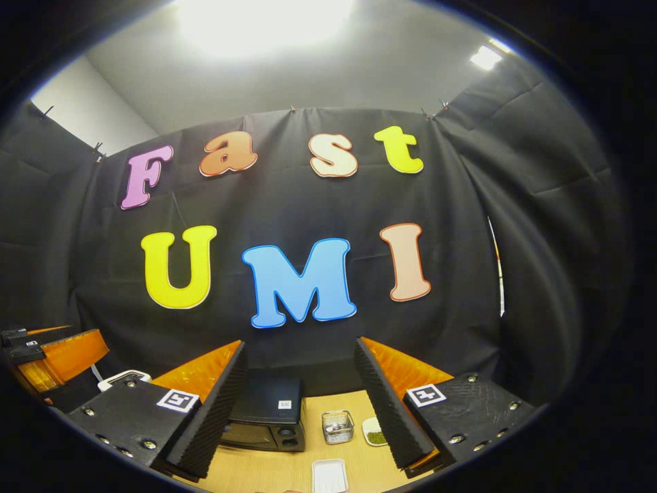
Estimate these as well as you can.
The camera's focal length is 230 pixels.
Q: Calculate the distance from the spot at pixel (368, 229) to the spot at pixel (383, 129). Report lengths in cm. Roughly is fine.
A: about 57 centimetres
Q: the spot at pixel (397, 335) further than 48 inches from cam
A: nope
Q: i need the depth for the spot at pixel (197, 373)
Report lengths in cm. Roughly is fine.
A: about 8 centimetres
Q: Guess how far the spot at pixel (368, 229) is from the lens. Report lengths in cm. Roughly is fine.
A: about 76 centimetres
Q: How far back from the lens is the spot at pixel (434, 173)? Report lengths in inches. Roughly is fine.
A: about 33 inches
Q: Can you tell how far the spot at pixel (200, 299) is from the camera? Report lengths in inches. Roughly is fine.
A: about 24 inches
